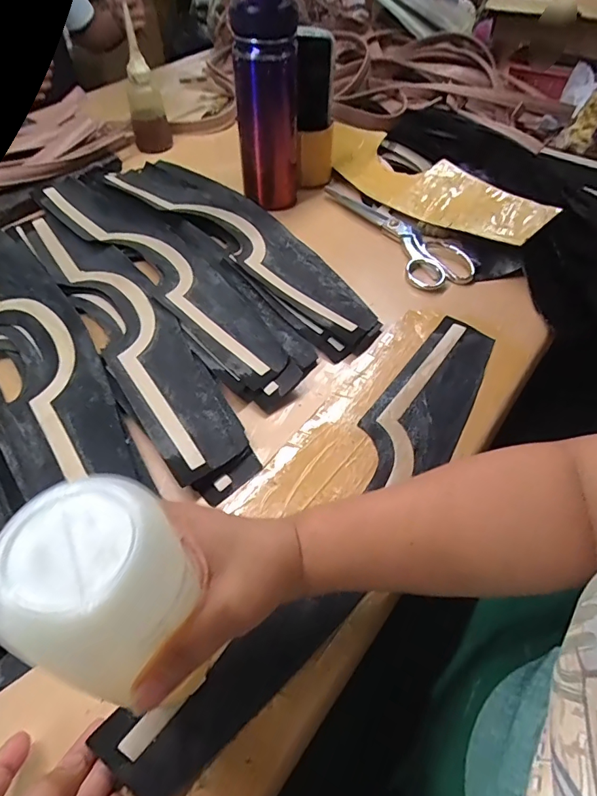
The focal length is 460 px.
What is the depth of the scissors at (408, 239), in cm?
56.8
